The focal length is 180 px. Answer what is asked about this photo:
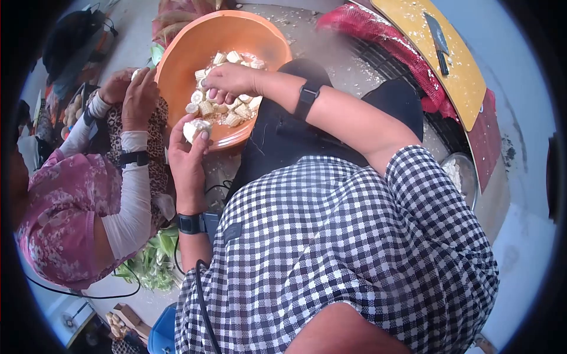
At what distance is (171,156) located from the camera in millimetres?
257

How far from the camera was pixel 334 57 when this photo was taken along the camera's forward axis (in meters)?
0.62

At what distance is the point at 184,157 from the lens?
10.06 inches

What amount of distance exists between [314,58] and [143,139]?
689mm

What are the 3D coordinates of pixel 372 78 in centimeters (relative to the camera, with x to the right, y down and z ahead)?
(38.8, -43.4, 62.7)

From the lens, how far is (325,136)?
0.30m

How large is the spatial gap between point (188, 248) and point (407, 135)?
1.337 ft

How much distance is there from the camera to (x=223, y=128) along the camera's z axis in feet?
2.16

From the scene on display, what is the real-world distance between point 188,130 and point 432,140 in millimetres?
1006

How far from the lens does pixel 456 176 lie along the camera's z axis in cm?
58.9

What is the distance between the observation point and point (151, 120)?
0.41 metres

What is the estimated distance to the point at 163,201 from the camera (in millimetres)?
421

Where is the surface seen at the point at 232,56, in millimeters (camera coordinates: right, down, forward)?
(-203, -486, 580)

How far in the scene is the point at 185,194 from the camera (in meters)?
0.26

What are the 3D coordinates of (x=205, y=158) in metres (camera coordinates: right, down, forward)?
(-0.315, -0.079, 0.684)
